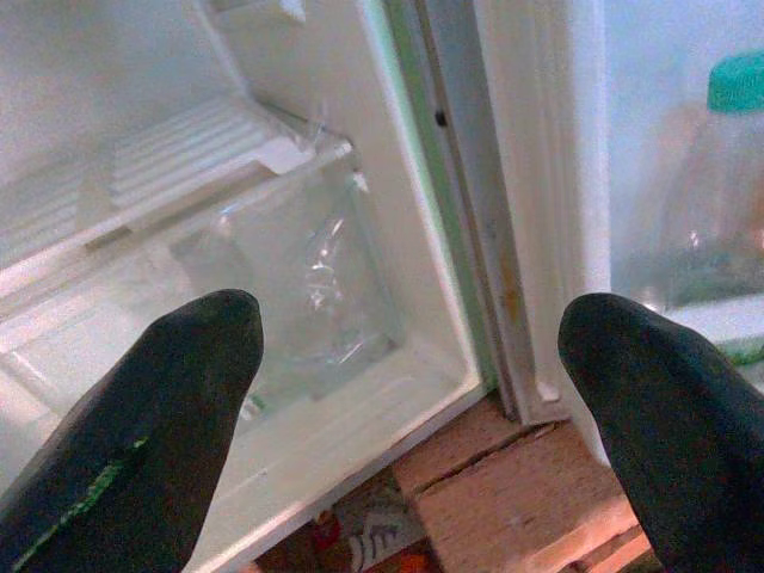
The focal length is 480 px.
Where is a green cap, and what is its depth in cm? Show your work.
Position in the image: (735, 80)
Endpoints: (735, 55), (735, 112)
Size in pixels = 112 - 55 = 57 px
Physical size ≈ 2.5 cm
Distance = focal length * physical size / size in pixels = 480 * 2.5 / 57 = 21.1 cm
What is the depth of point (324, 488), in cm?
41.1
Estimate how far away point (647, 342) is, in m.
0.074
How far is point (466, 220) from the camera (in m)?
0.304
